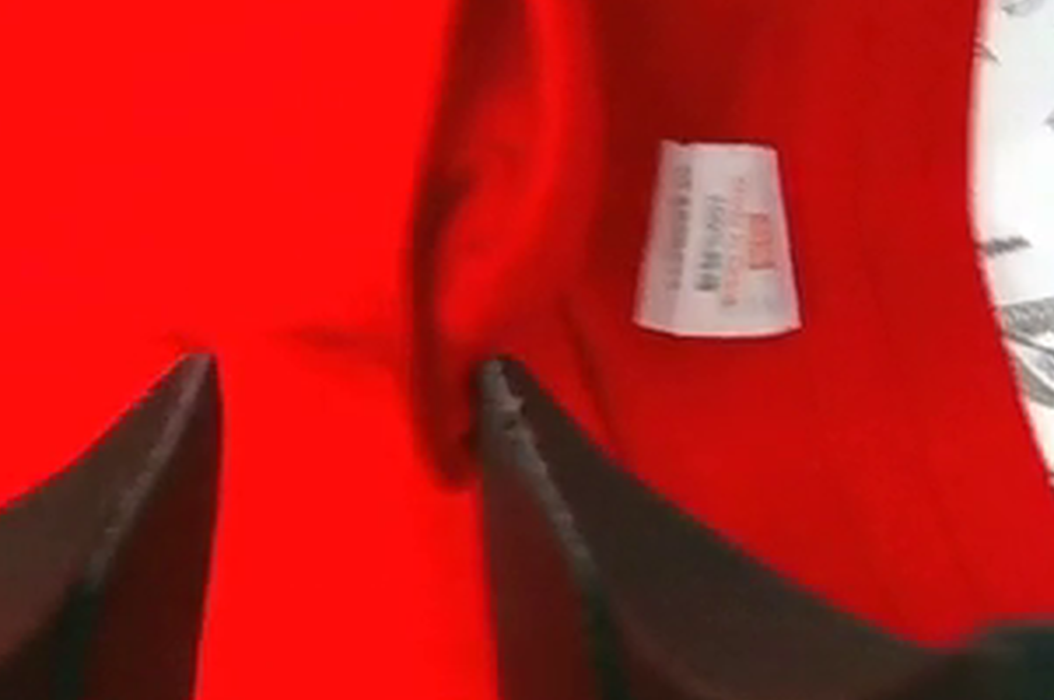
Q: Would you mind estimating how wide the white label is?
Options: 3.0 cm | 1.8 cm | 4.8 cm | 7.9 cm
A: 1.8 cm
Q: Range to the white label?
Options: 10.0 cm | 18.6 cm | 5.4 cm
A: 18.6 cm
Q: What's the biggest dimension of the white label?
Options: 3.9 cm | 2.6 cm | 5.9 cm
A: 2.6 cm
